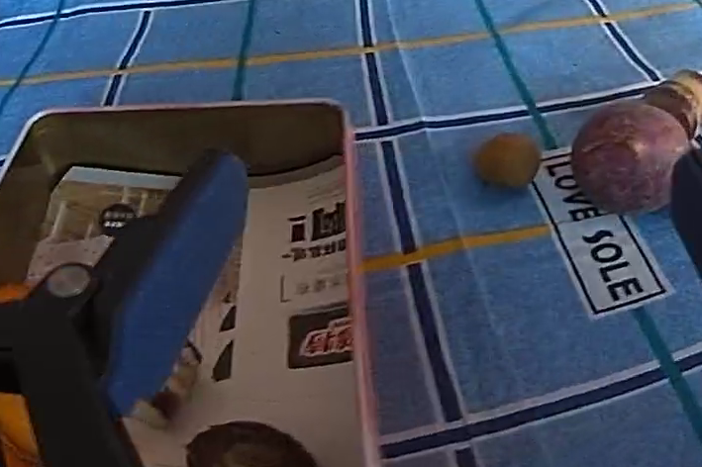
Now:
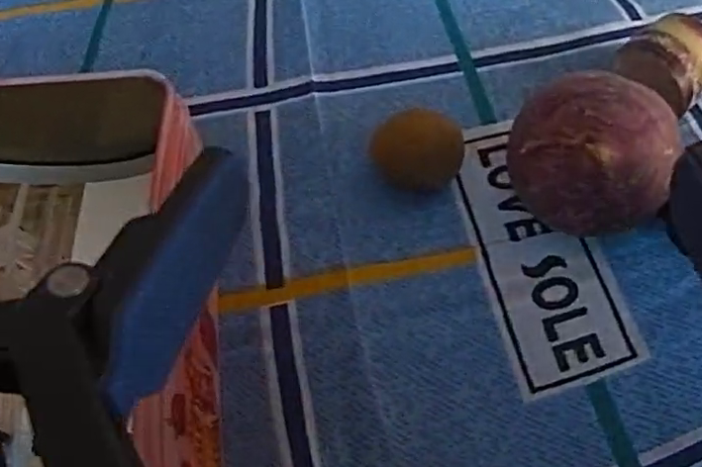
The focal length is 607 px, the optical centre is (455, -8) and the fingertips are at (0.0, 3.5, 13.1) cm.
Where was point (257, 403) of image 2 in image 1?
[403, 328]
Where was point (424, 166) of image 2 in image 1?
[511, 174]
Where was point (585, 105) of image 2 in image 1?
[625, 120]
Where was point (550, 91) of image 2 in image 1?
[599, 114]
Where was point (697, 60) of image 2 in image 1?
[700, 101]
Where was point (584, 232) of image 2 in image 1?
[625, 215]
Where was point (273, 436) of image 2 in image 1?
[416, 349]
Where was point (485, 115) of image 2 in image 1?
[549, 143]
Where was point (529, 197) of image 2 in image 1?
[587, 190]
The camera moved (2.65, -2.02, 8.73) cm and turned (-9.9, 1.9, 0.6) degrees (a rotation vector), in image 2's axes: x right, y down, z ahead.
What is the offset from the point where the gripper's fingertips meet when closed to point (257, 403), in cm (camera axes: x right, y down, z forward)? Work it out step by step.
Same point in image 1: (403, 328)
Lens distortion: too large to triangulate
Depth ≈ 12.5 cm
Right of the camera ≈ -5.1 cm
Down from the camera ≈ 10.7 cm
Offset = (right, down, depth) - fingertips = (-5.1, 10.7, 12.5) - (0.0, 3.5, 13.1) = (-5.1, 7.2, -0.6) cm
Would the fingertips close on that exact spot? no
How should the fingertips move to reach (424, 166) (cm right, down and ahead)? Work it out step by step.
Same point in image 1: (511, 174)
Lens distortion: small
With the camera's turn undone = (511, 174) rotated by (9.9, -1.9, -0.6) degrees = (490, 64)
Shift in y = 64 - 166 = -102 px
Pixels from centre = 64 - (-8) = 72 px
Depth = (focal length · move down - pixels from centre · move ahead) / shift = (607 · (-2.02) - 72 · 8.73) / (-102) = (-1226.14 - 628.56) / (-102) = -1854.7 / (-102) = 18.2 cm
Right of the camera ≈ -1.0 cm
Down from the camera ≈ 5.4 cm
Offset = (right, down, depth) - fingertips = (-1.0, 5.4, 18.2) - (0.0, 3.5, 13.1) = (-1.0, 1.9, 5.1) cm
Would the fingertips close on that exact spot? no
